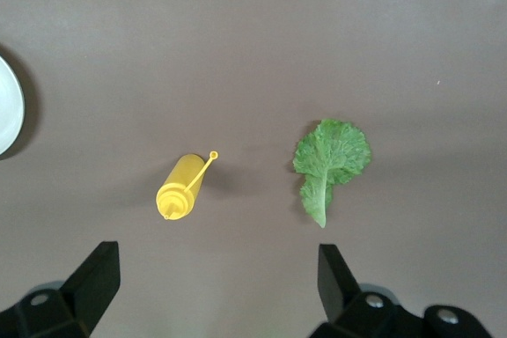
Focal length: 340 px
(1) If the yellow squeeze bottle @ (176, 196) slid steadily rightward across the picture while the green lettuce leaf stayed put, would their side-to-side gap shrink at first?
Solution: Yes.
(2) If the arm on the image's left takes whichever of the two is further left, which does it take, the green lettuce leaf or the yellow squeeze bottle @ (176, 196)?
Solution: The yellow squeeze bottle.
